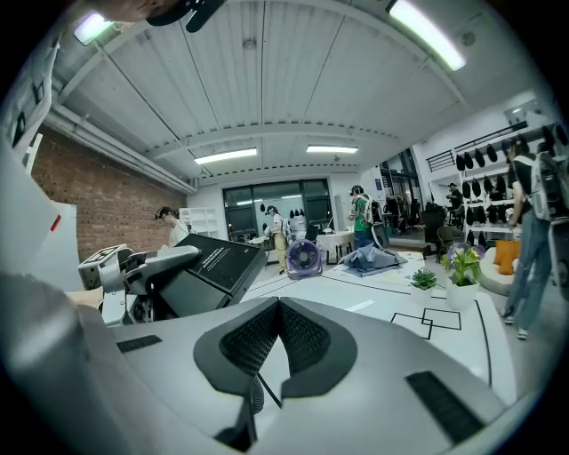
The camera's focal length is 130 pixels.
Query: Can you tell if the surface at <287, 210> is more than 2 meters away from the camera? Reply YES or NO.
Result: YES
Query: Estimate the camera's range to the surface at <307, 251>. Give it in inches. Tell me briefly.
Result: From the viewpoint of this photo, the surface at <307, 251> is 23.8 inches away.
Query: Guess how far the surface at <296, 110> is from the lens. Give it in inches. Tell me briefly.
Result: The surface at <296, 110> has a depth from the camera of 70.7 inches.
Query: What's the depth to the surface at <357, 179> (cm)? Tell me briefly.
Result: From the viewpoint of this photo, the surface at <357, 179> is 435.4 centimeters away.
